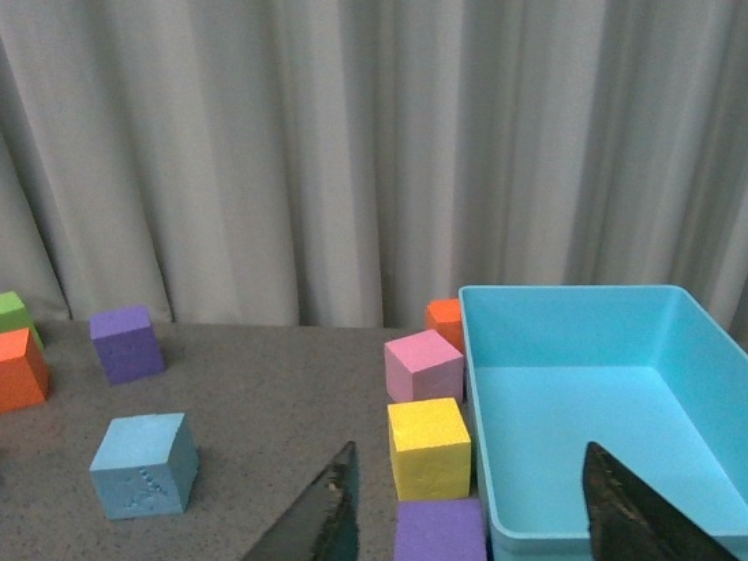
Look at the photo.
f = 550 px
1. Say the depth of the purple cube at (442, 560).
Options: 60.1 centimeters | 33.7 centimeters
33.7 centimeters
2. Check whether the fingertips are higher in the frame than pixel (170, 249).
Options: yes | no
no
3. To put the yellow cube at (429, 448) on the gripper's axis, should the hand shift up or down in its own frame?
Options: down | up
down
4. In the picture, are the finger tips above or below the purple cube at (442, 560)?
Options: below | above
above
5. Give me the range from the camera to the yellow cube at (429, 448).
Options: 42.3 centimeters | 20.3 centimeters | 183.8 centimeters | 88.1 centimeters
42.3 centimeters
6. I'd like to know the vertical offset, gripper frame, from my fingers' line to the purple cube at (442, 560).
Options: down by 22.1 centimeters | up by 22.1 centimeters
down by 22.1 centimeters
